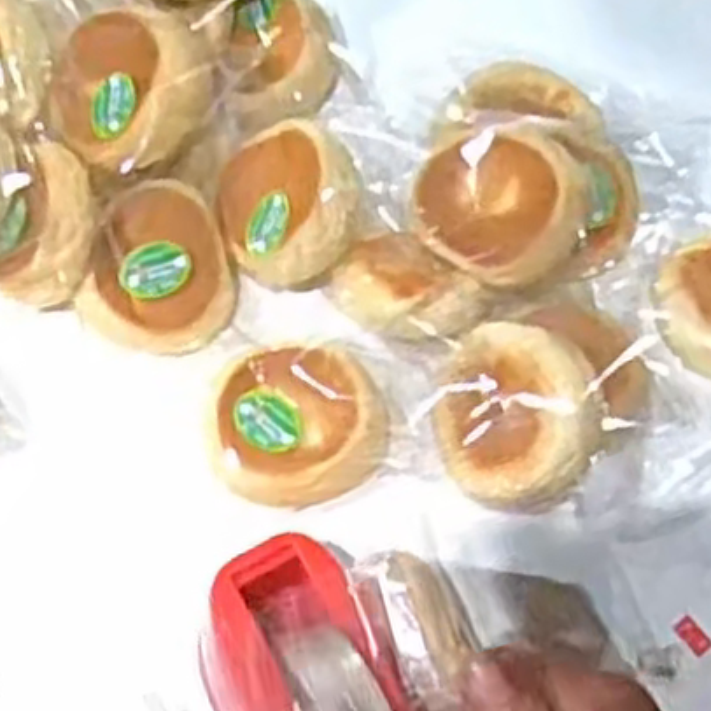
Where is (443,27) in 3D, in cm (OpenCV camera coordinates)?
(5.9, -21.9, 82.3)

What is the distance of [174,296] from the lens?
68.4 cm

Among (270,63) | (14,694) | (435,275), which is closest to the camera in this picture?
(14,694)

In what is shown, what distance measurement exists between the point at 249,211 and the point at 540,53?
242 millimetres

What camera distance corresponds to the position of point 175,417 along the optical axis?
668mm

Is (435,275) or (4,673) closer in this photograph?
(4,673)

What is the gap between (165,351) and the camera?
69.0 centimetres

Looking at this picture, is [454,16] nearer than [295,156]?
No

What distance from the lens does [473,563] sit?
0.651 metres

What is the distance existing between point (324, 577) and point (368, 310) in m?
0.193

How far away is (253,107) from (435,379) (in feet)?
0.668

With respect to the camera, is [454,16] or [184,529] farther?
[454,16]

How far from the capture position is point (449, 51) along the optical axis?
810 millimetres

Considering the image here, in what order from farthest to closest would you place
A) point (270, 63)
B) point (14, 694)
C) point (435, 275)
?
1. point (270, 63)
2. point (435, 275)
3. point (14, 694)

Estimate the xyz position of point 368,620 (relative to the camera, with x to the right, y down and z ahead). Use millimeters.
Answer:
(6, 119, 553)

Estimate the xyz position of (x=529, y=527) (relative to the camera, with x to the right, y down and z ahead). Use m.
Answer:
(0.092, 0.091, 0.654)

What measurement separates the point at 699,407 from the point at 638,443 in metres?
0.047

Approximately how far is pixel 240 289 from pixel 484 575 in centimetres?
21.7

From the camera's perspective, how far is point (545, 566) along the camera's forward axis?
65.3 cm

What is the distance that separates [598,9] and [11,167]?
0.409m

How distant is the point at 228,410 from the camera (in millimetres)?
654

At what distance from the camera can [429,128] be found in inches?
29.95

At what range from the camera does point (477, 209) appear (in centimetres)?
67.4
